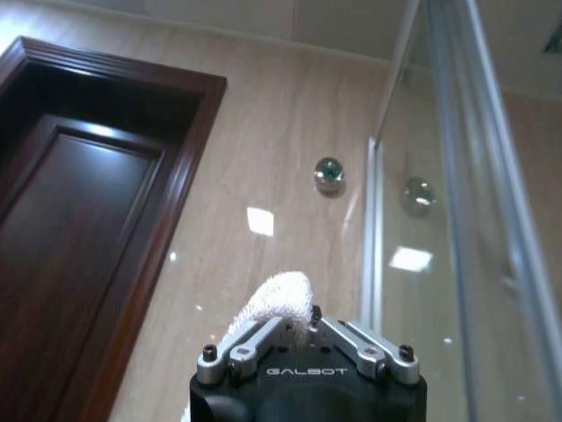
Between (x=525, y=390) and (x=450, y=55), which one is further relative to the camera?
(x=450, y=55)

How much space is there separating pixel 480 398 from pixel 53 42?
1.512 meters

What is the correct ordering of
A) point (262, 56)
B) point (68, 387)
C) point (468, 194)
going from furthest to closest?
point (262, 56) → point (68, 387) → point (468, 194)

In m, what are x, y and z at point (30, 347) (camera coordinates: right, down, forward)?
(-0.650, 0.266, 0.749)

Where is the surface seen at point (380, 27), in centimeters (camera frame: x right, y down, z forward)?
(35.8, -49.4, 104.7)

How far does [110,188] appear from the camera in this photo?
0.982 m

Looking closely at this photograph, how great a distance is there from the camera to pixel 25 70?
1067mm

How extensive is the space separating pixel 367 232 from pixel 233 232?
35.8 cm

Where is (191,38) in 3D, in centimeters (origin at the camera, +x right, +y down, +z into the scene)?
(-35.7, -51.9, 117.4)

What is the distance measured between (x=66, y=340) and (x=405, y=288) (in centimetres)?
84.8

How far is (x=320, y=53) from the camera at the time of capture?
1.145 meters

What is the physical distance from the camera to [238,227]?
800 mm

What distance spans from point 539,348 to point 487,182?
148 millimetres

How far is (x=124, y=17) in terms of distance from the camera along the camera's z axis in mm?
1227

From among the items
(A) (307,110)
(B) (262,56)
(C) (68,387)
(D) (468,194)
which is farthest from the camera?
(B) (262,56)

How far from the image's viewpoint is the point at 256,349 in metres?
0.137

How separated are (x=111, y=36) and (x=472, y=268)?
4.439 ft

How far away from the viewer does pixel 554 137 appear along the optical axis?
96.8 cm

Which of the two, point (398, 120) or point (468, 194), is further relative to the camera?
point (398, 120)

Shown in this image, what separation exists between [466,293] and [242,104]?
0.855m

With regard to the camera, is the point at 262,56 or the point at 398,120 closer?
the point at 398,120

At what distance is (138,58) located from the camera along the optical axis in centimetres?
111.1

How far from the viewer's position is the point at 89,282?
2.709ft
